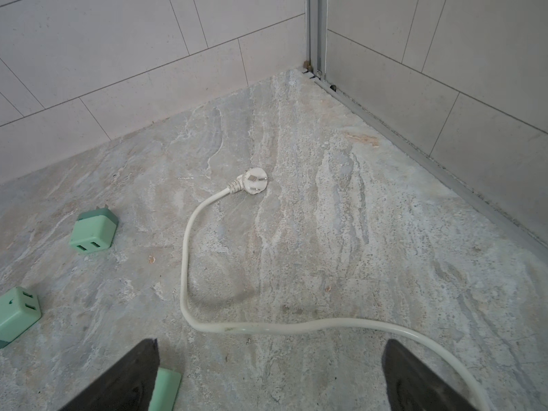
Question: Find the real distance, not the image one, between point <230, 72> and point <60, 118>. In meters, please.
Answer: approximately 0.327 m

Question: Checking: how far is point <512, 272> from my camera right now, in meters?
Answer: approximately 0.206 m

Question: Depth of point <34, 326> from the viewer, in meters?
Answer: approximately 0.232 m

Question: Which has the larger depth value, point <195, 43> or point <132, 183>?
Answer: point <195, 43>

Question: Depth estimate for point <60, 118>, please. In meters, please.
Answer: approximately 0.421 m

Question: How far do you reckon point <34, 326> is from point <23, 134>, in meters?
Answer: approximately 0.362 m

